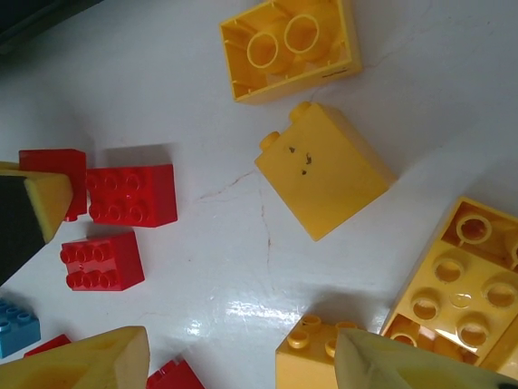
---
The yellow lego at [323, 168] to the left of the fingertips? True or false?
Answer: False
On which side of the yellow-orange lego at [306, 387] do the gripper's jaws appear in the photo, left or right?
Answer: Left
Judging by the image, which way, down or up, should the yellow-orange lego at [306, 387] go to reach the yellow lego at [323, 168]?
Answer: Up
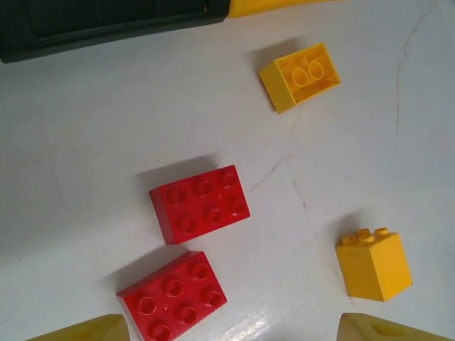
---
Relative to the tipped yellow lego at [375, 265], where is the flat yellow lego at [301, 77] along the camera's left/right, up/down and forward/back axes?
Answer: 47 millimetres left / 125 millimetres up / 7 millimetres forward
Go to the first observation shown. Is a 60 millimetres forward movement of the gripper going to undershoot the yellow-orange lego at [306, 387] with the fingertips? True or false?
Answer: False
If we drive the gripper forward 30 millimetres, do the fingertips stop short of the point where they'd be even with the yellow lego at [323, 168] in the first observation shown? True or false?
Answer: True
